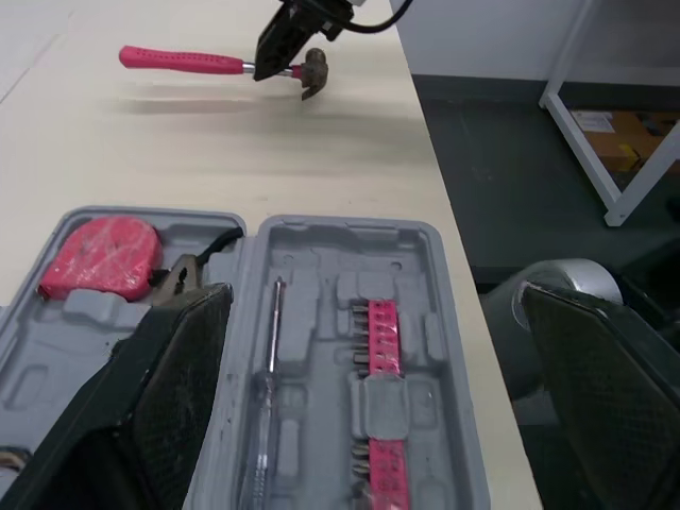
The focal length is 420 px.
The slim screwdriver near x=273, y=340 or the surface at x=344, y=475: which one is farther away from the camera? Return JSON.
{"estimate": "slim screwdriver near x=273, y=340"}
Give the depth of the surface at x=198, y=394 relative to the camera. Measure in inches. Return JSON.
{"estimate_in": 3.0}
Which one's further back, the surface at x=377, y=473 or the surface at x=626, y=458? Return JSON.
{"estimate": "surface at x=377, y=473"}
How far is the surface at x=22, y=461 from where the picture was taken, in inches? Return JSON.
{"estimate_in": 7.4}
